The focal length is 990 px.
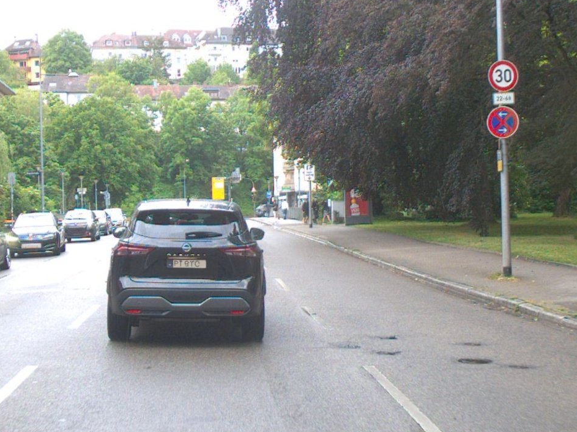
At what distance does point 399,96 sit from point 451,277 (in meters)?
13.2

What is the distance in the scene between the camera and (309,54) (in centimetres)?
4658

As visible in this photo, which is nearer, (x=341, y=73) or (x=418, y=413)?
(x=418, y=413)

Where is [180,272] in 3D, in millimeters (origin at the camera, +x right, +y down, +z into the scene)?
(-1164, 580, 10548)

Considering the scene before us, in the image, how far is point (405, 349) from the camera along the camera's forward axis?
10.9 m

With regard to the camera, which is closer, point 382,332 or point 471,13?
point 382,332

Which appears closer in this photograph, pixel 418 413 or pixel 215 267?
pixel 418 413

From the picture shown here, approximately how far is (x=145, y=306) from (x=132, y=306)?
0.47ft

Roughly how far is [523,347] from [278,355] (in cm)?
282

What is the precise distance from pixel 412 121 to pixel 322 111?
165 inches

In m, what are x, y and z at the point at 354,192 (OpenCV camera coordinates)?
(3.67, -1.23, 55.53)

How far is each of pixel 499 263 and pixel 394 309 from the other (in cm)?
888

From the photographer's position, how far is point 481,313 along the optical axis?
14.9 meters

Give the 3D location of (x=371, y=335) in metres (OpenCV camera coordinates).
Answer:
(1.00, 1.38, 12.13)

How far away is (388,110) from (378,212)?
88.9 ft

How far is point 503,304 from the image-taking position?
1644 cm

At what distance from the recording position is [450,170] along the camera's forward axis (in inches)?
1363

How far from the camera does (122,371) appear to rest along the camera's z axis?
30.6ft

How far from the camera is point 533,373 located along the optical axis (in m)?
9.24

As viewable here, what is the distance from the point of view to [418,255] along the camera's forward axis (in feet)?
91.9

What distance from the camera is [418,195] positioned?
50.3 m

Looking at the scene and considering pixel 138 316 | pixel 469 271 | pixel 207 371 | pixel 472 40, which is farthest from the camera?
pixel 472 40

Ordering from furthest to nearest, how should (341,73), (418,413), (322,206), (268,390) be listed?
(322,206) → (341,73) → (268,390) → (418,413)
